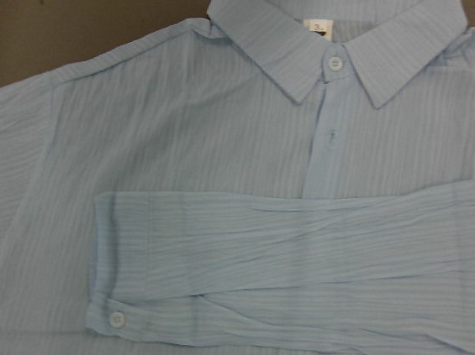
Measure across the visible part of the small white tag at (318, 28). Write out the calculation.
True span ≈ 2.1 cm
Opposite edges: (308, 28), (331, 30)
Span in pixels = √((331 − 308)² + (30 − 28)²) = 23 px
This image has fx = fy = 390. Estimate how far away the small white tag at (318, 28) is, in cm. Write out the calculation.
Distance from the camera = focal length × true span / span in pixels = 390 × 2.1 / 23 = 35.6 cm
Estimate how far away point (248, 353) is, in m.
0.301
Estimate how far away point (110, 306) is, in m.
0.315
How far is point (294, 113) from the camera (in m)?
0.333
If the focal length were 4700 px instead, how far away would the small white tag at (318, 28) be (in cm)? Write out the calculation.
Distance from the camera = focal length × true span / span in pixels = 4700 × 2.1 / 23 = 429.1 cm
